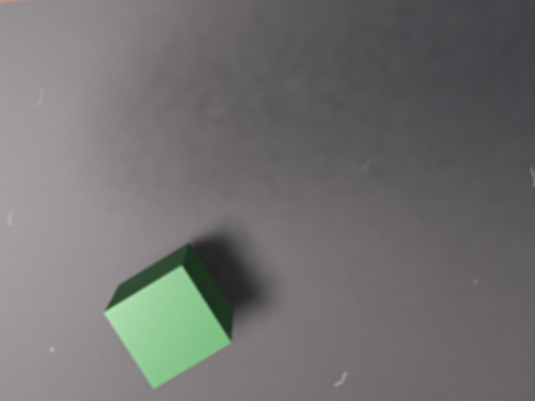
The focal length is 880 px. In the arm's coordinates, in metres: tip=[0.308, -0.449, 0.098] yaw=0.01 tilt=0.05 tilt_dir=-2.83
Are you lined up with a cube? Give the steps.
Cube: pixel (170, 316)
Spot straight below the gripper: (234, 217)
Gap right in the picture ≈ -0.014 m
Gap up in the picture ≈ -0.018 m
Picture right, in the arm's axes = (cos(yaw), sin(yaw)) = (cos(0.01), sin(0.01)) = (1.000, 0.010)
Picture up, in the arm's axes = (-sin(yaw), cos(yaw)) = (-0.010, 1.000)
Move = gap right · picture right + gap up · picture up = -0.014 · (1.000, 0.010) + (-0.018) · (-0.010, 1.000) = (-0.014, -0.018) m
Target = tip + move = (0.308, -0.449) + (-0.014, -0.018) = (0.294, -0.467) m
Distance to move = √((-0.014)² + (-0.018)²) = 0.023 m
Lined up (within 0.02 m)? 0.023 ≥ 0.02, so no
